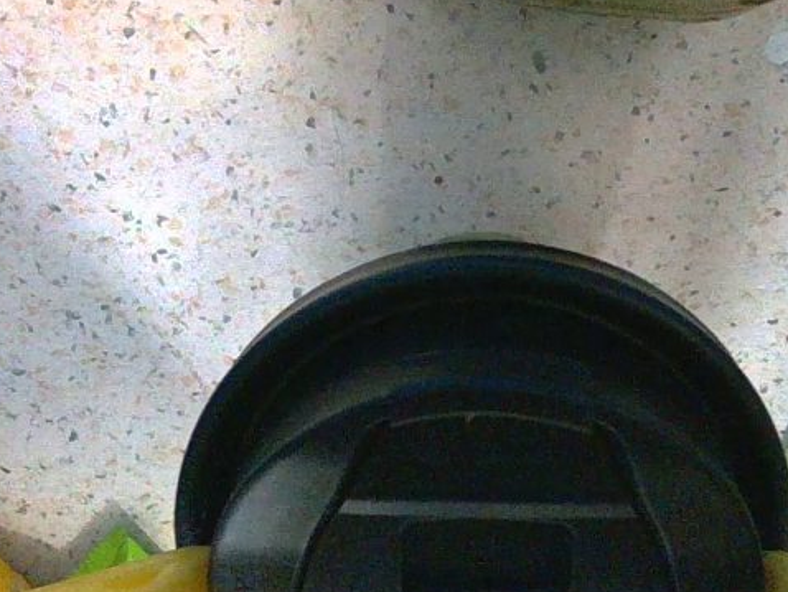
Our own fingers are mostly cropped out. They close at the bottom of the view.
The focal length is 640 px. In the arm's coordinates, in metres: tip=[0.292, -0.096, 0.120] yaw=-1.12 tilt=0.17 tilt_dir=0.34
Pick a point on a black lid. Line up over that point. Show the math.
Black lid: at (483, 482)
Spot straight below the gripper: (483, 584)
Error right in the picture: about 0.000 m
Error up in the picture: about 0.023 m
Picture right, in the arm's axes = (cos(yaw), sin(yaw)) = (cos(-1.12), sin(-1.12)) = (0.436, -0.900)
Picture up, in the arm's axes = (-sin(yaw), cos(yaw)) = (0.900, 0.436)
Move = error right * picture right + error up * picture up = 0.000 * (0.436, -0.900) + 0.023 * (0.900, 0.436) = (0.021, 0.010) m
Target = tip + move = (0.292, -0.096) + (0.021, 0.010) = (0.313, -0.086) m
Length of the move = sqrt(0.021^2 + 0.010^2) = 0.023 m
Lined up already (within 0.02 m)? 0.023 >= 0.02, so no
